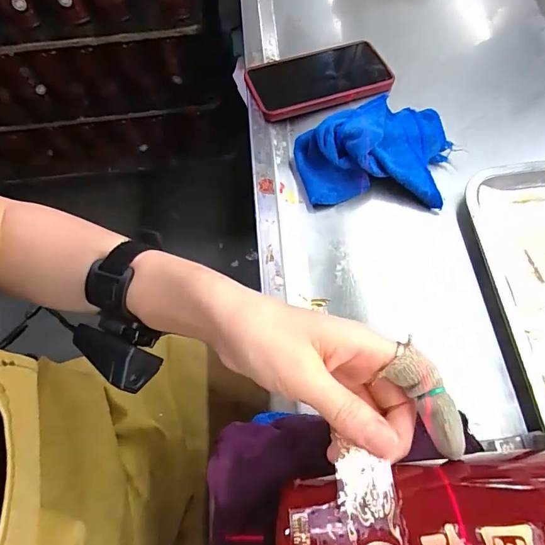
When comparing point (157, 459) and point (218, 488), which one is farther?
point (157, 459)

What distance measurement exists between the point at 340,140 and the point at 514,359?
9.93 inches

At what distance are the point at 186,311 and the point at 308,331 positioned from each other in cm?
7.9

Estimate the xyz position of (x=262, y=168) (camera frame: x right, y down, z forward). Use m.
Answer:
(-0.010, -0.113, 0.435)

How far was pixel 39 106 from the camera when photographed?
1.031m

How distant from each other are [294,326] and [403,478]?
0.101 metres

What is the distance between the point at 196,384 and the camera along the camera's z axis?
47.4 centimetres

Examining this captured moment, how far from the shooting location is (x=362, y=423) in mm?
221

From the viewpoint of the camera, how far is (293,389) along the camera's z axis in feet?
0.745

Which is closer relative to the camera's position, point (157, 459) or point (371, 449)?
point (371, 449)

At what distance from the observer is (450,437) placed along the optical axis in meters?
0.224

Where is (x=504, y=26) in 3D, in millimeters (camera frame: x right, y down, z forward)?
(380, -403, 638)

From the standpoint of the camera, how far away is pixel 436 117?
41.6 centimetres

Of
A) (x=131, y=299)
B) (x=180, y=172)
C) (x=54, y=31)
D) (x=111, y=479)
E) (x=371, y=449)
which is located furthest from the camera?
(x=180, y=172)

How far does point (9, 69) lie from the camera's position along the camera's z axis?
953 mm

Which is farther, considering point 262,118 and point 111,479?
point 262,118

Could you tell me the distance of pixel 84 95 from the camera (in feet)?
3.313

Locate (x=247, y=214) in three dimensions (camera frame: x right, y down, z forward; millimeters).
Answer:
(-84, -197, 1356)

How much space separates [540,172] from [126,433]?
48.6cm

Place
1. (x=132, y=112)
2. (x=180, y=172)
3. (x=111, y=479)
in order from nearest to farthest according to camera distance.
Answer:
(x=111, y=479) < (x=132, y=112) < (x=180, y=172)

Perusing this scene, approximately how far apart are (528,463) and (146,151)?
1.220 meters

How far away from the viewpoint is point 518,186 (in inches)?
15.75

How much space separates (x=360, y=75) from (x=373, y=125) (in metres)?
0.117
